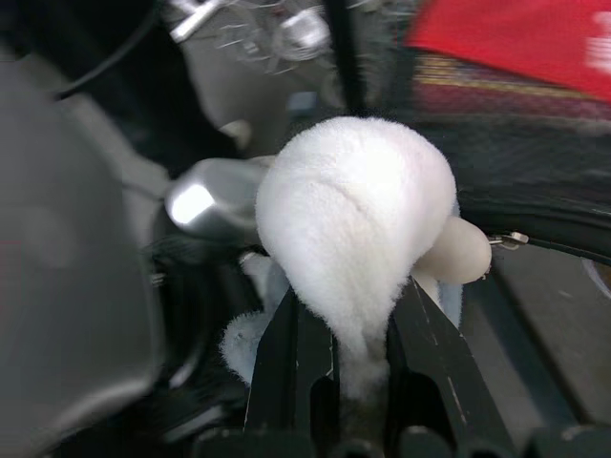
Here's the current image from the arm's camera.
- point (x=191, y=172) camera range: 36.6 centimetres.
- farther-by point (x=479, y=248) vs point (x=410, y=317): 3.0 centimetres.
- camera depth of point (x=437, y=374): 6.1 centimetres.
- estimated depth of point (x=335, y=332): 6.8 centimetres.
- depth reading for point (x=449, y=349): 6.7 centimetres.
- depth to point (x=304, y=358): 6.4 centimetres.
